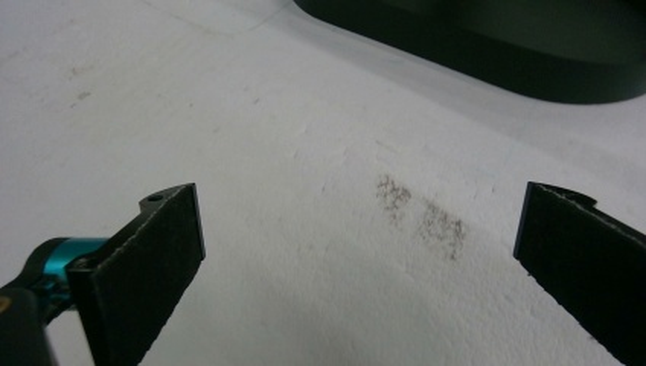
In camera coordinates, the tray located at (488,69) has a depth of 20 centimeters.
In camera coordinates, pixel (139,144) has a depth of 20 centimeters.
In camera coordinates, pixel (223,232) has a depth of 17 centimeters.
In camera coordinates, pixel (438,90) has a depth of 21 centimeters.
